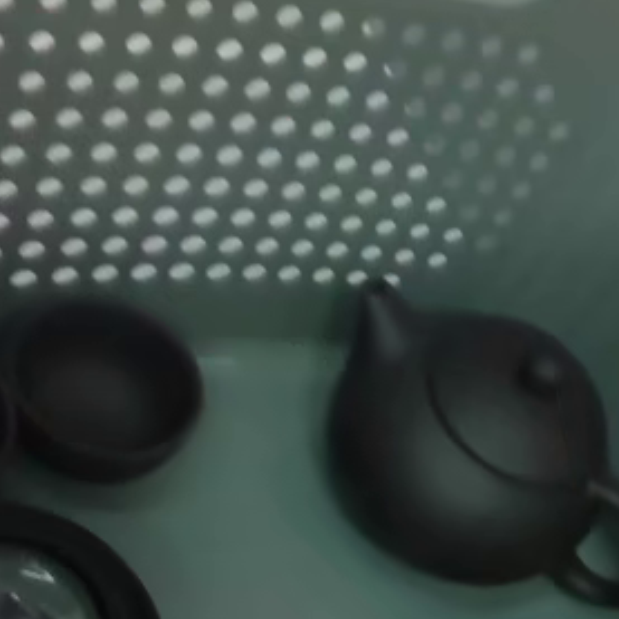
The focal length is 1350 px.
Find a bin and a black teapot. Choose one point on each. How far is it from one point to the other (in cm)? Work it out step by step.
Bin: at (258, 144), depth ≈ 32.0 cm
Black teapot: at (479, 445), depth ≈ 34.6 cm
Difference in the image plane ≈ 8.8 cm
Depth difference = 34.6 − 32.0 = 2.6 cm
Distance = √(difference in the image plane² + depth difference²) = √(8.8² + 2.6²) = 9.2 cm
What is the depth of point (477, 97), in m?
0.328
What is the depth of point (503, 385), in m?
0.352
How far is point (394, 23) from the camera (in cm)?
30.3
